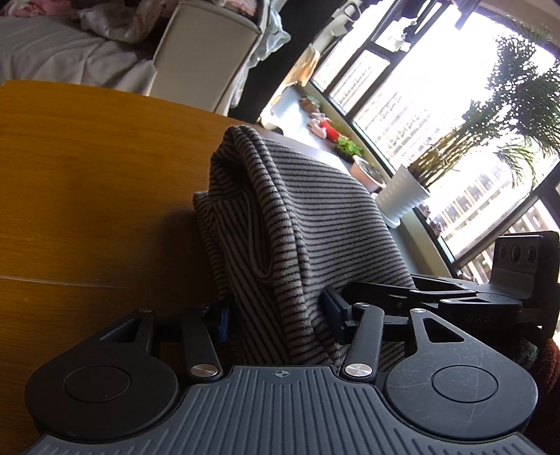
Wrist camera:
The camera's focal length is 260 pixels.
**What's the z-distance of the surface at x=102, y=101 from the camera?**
0.223 meters

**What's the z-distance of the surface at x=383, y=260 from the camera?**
0.179 meters

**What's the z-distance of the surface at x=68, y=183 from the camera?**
0.149 meters

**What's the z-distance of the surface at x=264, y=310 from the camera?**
0.125 meters

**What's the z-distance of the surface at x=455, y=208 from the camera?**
1.718 meters

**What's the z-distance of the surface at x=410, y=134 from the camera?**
2.197 meters

